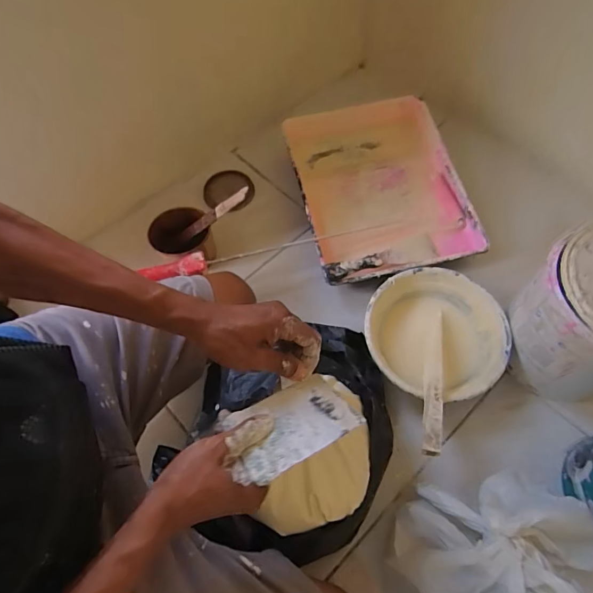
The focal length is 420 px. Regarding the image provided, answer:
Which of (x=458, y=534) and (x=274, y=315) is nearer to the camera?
(x=274, y=315)

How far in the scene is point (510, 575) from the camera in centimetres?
39.7

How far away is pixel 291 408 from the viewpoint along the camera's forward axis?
387 millimetres

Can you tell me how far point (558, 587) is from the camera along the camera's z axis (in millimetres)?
373

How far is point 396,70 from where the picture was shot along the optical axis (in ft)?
3.17

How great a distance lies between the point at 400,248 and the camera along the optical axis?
712mm

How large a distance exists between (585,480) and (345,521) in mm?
298

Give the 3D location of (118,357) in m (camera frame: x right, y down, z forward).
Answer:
(-0.199, 0.069, 0.474)

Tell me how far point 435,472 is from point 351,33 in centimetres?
87.9

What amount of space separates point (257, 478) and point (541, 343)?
41.0cm

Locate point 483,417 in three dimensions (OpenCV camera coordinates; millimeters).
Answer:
(272, 176, 597)

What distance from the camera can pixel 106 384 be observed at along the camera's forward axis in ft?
1.47

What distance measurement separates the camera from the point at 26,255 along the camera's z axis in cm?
31.7

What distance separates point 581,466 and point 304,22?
0.95 metres

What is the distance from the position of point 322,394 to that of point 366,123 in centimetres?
63.7

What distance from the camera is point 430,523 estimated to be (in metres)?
0.48

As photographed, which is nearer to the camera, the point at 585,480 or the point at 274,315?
the point at 274,315

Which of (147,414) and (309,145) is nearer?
(147,414)

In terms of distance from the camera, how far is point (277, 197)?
806 millimetres

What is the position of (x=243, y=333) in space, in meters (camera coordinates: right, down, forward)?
(-0.046, 0.032, 0.362)

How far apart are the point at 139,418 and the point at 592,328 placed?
51.2 cm

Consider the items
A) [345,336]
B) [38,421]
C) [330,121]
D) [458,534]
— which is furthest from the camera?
[330,121]

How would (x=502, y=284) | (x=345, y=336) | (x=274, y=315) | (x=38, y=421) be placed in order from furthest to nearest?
1. (x=502, y=284)
2. (x=345, y=336)
3. (x=274, y=315)
4. (x=38, y=421)
